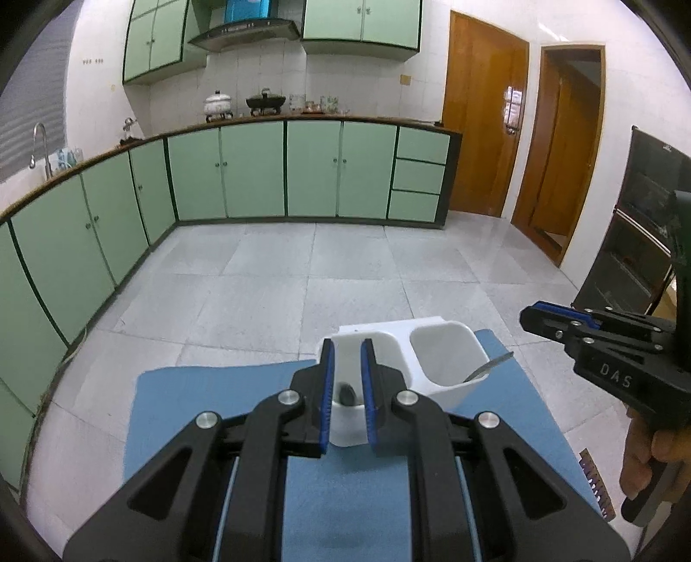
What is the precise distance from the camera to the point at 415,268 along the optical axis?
1507 mm

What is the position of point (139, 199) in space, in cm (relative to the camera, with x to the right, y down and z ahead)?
(-133.6, -53.8, 125.6)

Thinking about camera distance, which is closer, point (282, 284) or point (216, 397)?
point (216, 397)

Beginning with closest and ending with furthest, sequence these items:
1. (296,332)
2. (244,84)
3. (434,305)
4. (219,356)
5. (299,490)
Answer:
1. (299,490)
2. (219,356)
3. (296,332)
4. (434,305)
5. (244,84)

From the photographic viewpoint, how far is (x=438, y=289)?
1.351m

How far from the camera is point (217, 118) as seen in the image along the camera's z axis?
1.547 metres

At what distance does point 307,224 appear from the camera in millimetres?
1881

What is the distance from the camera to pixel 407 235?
1840 millimetres

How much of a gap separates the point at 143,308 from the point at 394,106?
7.532ft

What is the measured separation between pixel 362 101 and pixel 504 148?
1.447 meters

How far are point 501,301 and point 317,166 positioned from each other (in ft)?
4.669

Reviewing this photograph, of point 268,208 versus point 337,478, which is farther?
point 268,208

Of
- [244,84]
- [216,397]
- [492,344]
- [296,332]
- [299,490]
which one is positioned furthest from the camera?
[244,84]

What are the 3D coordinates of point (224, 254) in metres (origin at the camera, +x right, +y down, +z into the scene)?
(-0.752, -0.177, 1.495)

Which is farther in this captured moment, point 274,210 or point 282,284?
point 274,210

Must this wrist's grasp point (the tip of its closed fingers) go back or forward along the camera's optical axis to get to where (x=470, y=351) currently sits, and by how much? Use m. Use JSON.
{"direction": "forward", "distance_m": 0.097}

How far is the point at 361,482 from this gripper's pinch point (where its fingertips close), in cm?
19.4

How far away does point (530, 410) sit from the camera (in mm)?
283

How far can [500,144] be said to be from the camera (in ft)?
6.594

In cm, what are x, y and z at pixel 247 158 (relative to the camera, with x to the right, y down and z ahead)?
(-68.3, -85.0, 157.6)

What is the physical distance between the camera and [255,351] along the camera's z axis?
0.955 meters

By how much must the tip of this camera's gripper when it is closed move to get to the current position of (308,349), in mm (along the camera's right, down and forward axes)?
(-148, 218, 857)

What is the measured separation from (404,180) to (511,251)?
3.343ft

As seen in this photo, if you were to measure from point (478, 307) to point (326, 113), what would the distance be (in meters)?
1.524

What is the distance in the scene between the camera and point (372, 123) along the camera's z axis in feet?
4.849

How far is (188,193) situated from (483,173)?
2628mm

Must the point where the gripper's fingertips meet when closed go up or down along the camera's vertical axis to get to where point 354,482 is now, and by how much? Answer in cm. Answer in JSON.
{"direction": "down", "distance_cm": 17.2}
